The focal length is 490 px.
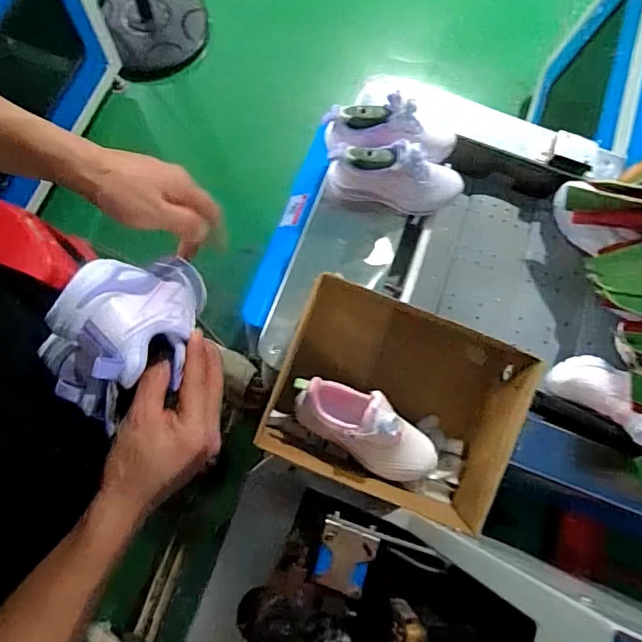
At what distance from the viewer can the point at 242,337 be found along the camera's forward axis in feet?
5.013

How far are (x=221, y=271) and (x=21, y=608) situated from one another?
4.474ft

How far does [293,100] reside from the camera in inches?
84.15

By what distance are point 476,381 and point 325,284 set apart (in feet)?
0.864

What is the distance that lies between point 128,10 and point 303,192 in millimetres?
1264

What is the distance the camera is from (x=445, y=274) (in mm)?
921

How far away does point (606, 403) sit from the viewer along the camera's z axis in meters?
0.772

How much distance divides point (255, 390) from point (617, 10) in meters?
1.407

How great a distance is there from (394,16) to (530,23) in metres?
0.551

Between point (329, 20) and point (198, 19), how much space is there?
0.705m

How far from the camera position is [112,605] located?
1.267 metres

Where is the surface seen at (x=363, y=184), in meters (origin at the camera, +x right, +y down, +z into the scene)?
(0.068, -0.231, 0.813)

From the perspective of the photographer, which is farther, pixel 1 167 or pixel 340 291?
pixel 340 291

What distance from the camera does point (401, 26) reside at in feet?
6.831

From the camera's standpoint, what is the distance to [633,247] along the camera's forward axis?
83.7 centimetres

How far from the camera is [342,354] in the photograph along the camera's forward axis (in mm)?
798

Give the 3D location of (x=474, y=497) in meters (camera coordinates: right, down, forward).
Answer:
(0.198, 0.227, 0.685)

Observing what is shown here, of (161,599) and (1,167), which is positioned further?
(161,599)

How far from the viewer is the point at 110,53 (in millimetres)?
1529

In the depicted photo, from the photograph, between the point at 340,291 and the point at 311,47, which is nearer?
the point at 340,291

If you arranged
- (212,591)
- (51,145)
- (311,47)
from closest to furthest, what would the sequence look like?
(51,145) → (212,591) → (311,47)

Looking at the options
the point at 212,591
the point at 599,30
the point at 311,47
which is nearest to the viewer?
the point at 212,591

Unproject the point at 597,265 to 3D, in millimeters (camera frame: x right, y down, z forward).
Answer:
(472, -100, 882)
